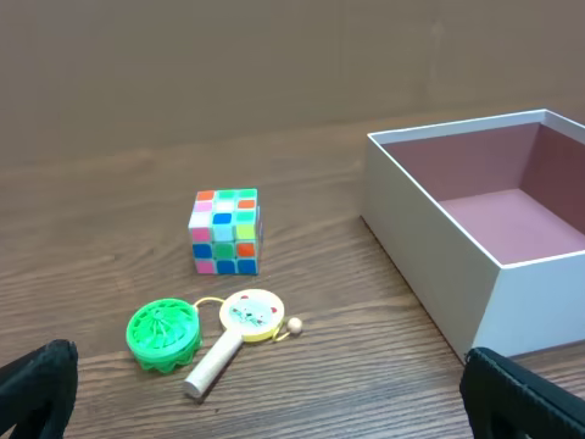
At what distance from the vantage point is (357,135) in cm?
59.3

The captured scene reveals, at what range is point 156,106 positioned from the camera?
561 mm

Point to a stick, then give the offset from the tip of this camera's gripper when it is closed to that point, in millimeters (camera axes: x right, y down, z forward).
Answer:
[240,323], offset (-34, 45, 202)

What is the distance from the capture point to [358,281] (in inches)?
13.58

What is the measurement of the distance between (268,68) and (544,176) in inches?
14.66

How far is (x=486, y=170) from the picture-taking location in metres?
0.426

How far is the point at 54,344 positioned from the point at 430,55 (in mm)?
657

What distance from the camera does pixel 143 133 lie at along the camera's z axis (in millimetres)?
578

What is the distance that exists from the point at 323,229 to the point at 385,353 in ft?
0.498

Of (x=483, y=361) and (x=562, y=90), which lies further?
(x=562, y=90)

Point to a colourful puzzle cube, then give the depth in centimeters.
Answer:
(226, 229), 32.5 centimeters

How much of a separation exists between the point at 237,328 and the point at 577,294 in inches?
8.74

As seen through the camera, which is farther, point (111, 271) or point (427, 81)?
point (427, 81)

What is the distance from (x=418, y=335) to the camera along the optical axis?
0.297m

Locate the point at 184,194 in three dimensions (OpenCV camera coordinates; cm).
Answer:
(-13.1, -3.0, 47.3)

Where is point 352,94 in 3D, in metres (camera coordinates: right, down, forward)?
(0.093, -0.195, 0.623)

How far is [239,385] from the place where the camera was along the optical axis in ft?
0.871

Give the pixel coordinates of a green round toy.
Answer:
(163, 334)

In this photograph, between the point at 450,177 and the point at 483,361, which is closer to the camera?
the point at 483,361

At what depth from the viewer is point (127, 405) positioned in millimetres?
255
